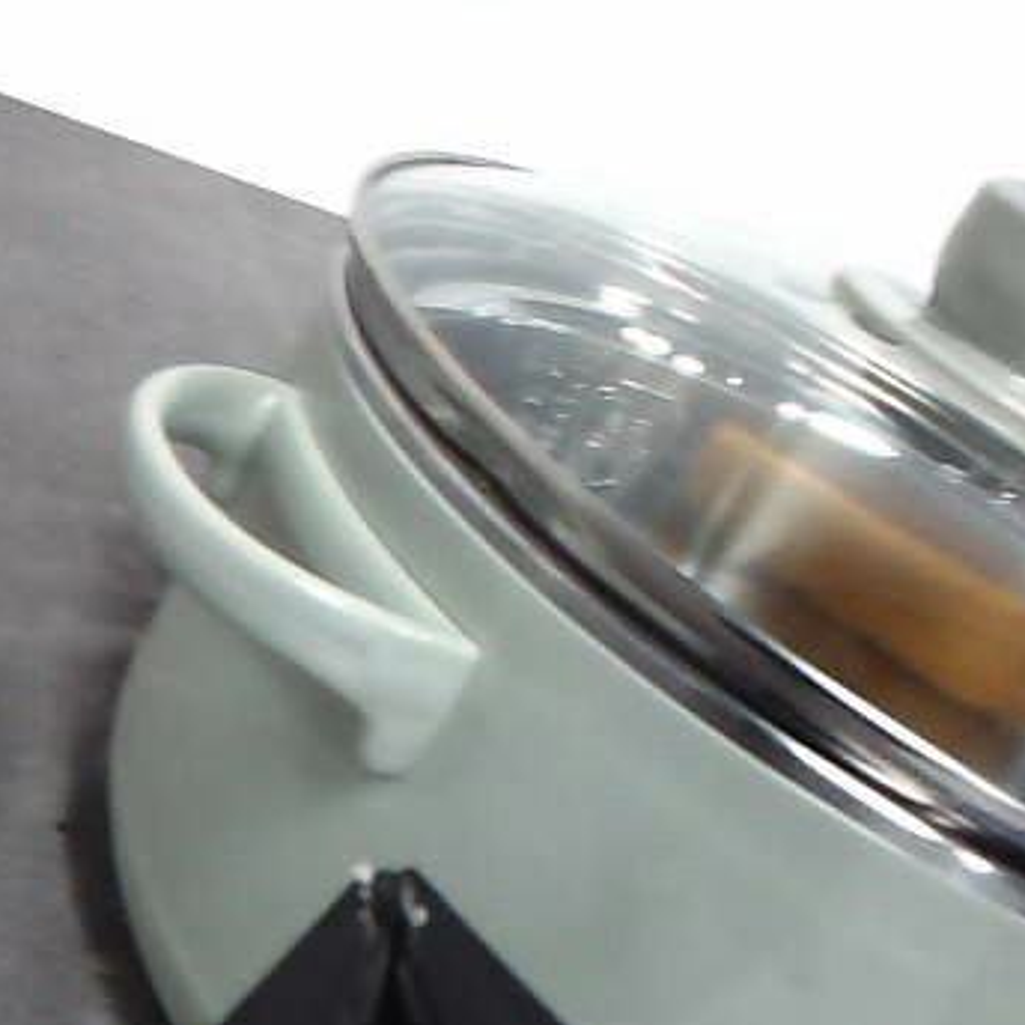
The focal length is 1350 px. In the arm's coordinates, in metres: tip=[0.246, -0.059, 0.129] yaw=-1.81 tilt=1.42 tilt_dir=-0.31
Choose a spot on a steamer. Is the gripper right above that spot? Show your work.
Steamer: pixel (609, 847)
Spot straight below the gripper: below the picture
Error right in the picture ≈ 0.036 m
Error up in the picture ≈ 0.041 m
Picture right, in the arm's axes = (cos(yaw), sin(yaw)) = (cos(-1.81), sin(-1.81)) = (-0.237, -0.972)
Picture up, in the arm's axes = (-sin(yaw), cos(yaw)) = (0.972, -0.237)
Move = error right · picture right + error up · picture up = 0.036 · (-0.237, -0.972) + 0.041 · (0.972, -0.237) = (0.031, -0.045) m
Target = tip + move = (0.246, -0.059) + (0.031, -0.045) = (0.277, -0.104) m
Distance to move = √(0.031² + (-0.045)²) = 0.055 m
Lined up (within 0.02 m)? 0.055 ≥ 0.02, so no
